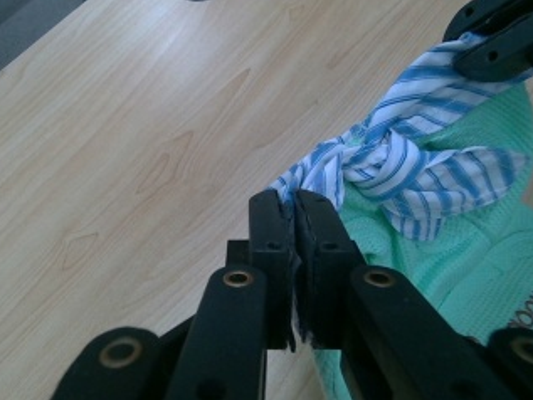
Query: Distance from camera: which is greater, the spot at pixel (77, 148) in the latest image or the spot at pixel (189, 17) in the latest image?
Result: spot at pixel (189, 17) in the latest image
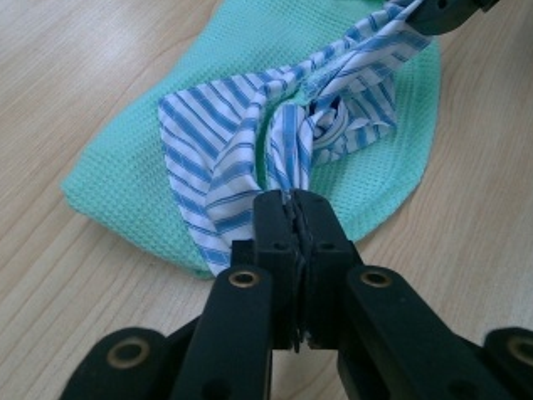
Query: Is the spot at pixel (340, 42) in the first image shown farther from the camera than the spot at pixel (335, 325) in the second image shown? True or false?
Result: true
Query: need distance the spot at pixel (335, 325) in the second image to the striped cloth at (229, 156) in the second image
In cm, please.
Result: 7.1
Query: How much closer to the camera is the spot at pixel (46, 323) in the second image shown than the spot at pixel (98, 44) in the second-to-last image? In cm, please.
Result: 17.5
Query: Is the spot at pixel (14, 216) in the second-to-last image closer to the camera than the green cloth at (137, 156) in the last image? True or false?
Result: false
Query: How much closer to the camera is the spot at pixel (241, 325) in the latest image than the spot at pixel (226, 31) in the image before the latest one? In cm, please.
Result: 25.0
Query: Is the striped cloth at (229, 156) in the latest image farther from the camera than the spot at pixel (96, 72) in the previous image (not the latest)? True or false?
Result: false
